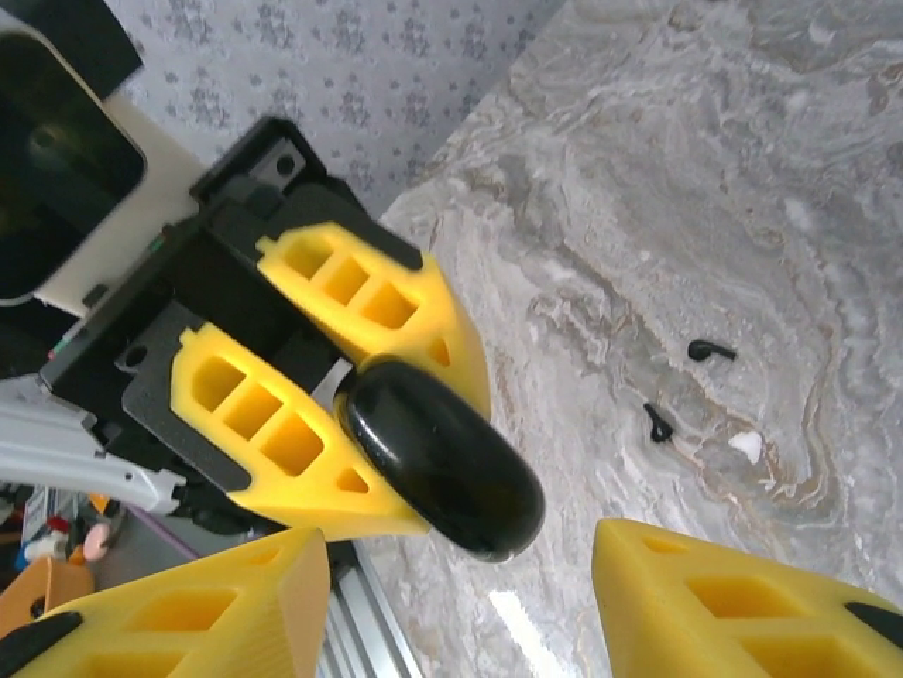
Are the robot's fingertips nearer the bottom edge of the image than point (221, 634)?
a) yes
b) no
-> b)
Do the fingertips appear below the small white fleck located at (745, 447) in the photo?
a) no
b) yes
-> b)
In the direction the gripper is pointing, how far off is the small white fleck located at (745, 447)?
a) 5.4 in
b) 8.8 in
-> b)
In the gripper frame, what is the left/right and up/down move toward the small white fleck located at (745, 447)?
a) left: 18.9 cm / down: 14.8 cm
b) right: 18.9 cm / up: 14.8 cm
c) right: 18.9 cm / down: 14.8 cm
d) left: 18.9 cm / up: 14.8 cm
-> c)
